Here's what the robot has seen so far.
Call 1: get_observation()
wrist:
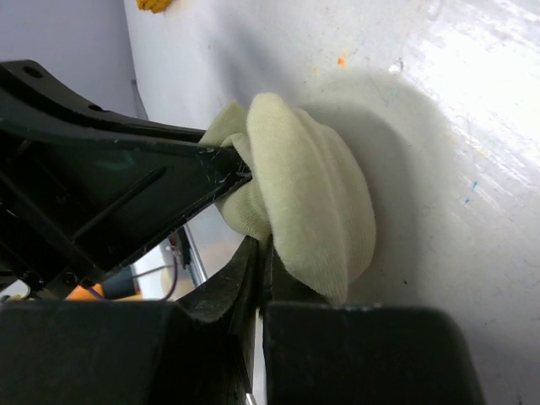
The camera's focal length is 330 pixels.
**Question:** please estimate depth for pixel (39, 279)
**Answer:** 5.3 in.

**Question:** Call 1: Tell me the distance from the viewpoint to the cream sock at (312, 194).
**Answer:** 3.3 in.

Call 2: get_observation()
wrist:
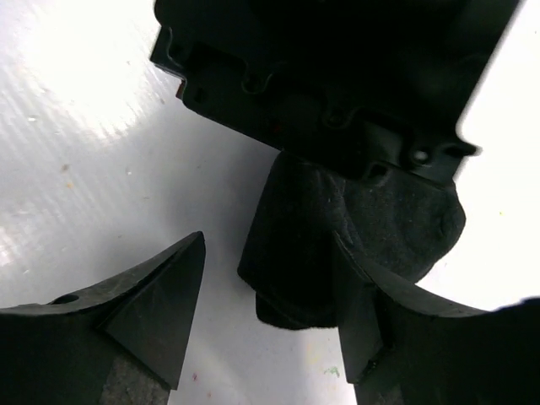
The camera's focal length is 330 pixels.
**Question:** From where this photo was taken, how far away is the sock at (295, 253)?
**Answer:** 6.2 in.

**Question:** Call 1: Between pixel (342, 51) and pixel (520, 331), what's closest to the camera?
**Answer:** Pixel (520, 331).

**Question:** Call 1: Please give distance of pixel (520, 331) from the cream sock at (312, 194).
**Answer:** 2.0 in.

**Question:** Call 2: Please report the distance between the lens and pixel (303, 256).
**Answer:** 6.2 in.

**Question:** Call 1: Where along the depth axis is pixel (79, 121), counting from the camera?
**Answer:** 5.5 in.

